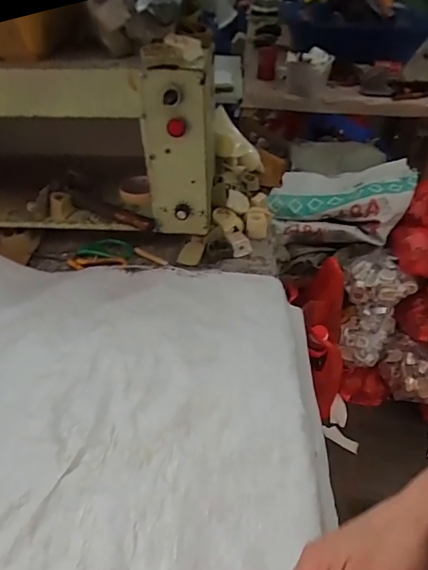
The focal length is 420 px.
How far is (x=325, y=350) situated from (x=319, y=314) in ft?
0.399

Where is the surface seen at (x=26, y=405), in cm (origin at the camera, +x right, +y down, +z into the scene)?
(-24.6, 15.9, 55.7)

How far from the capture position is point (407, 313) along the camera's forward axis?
1.347 metres

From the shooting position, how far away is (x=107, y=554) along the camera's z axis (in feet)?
1.408

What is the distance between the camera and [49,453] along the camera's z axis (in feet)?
1.663

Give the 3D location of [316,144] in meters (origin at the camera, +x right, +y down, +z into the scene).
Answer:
(0.366, -0.503, 1.520)

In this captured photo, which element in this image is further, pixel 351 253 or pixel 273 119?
pixel 273 119

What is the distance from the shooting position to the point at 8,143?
1007 mm

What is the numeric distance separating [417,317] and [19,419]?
3.652ft

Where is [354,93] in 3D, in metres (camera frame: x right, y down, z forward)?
(0.504, -0.686, 1.518)

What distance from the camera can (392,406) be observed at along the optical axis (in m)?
1.400

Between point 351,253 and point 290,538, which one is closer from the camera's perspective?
point 290,538

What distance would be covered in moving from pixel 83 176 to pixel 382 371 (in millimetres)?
1048

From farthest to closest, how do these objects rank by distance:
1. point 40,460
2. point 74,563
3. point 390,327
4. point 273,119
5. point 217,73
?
point 273,119 → point 217,73 → point 390,327 → point 40,460 → point 74,563

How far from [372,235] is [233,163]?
23.30 inches

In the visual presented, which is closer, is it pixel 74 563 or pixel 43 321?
pixel 74 563

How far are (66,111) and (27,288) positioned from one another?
0.290 m

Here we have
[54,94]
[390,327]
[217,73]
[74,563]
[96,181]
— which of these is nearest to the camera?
[74,563]

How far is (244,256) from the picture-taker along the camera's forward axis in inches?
31.21

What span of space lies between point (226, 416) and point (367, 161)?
1.404m

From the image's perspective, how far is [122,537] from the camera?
1.445ft

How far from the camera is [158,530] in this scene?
446 mm

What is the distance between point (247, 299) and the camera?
0.697 m
